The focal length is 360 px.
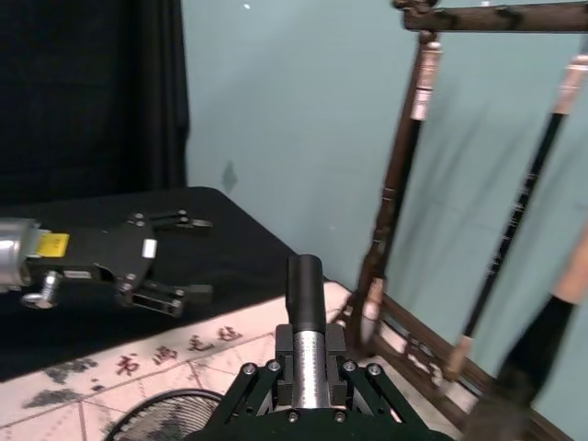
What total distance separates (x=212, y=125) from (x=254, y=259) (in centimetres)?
37.4

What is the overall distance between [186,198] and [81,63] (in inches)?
14.68

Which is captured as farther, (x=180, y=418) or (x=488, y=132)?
(x=488, y=132)

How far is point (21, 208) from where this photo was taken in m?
0.667

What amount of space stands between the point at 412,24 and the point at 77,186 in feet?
2.756

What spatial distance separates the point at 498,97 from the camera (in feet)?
1.055

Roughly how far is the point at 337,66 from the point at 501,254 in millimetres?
342

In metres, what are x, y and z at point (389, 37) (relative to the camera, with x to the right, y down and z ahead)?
(0.110, -0.207, 0.405)

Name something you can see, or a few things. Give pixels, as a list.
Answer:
- water-based marker (307, 294)

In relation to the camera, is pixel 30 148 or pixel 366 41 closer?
pixel 366 41

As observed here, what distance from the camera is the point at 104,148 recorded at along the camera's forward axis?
854mm

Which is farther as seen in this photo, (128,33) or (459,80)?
(128,33)

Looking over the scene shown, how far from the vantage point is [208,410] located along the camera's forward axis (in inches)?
9.47

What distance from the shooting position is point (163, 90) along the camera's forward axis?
0.853 meters

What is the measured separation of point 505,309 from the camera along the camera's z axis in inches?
13.66

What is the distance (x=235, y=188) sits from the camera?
0.765 meters

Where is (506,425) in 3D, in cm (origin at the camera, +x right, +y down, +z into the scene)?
(13.3, 12.7, 22.1)

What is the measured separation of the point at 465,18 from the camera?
0.215 m
